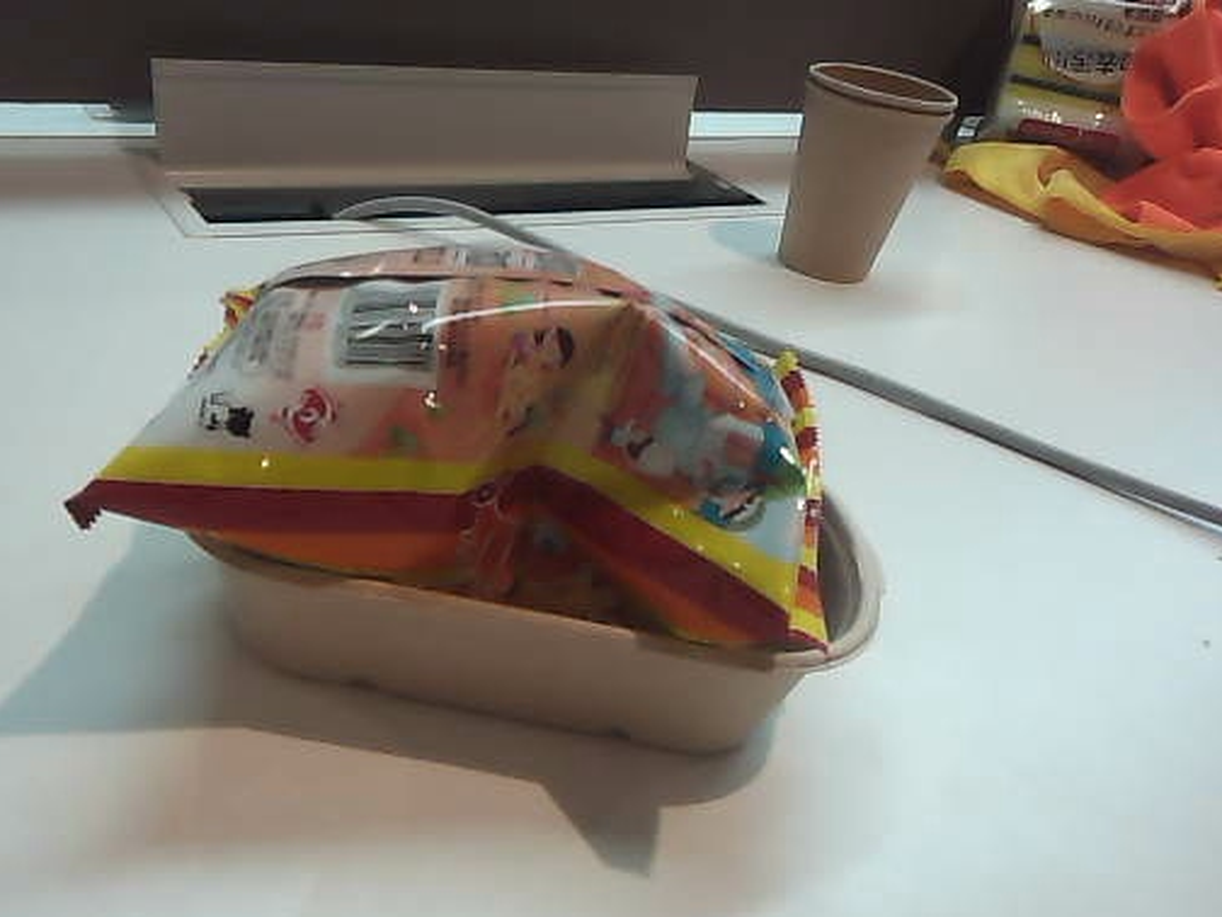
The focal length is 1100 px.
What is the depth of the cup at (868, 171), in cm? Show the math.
Real size ≈ 11.4 cm
Opposite edges: (850, 281), (885, 70)
Size in the image = √((885 - 850)² + (281 - 70)²) = 214 px
Depth = focal length × real size / size in the image = 1100 × 11.4 / 214 = 58.6 cm
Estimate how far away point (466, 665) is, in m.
0.28
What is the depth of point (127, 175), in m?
0.60
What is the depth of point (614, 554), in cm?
26.3
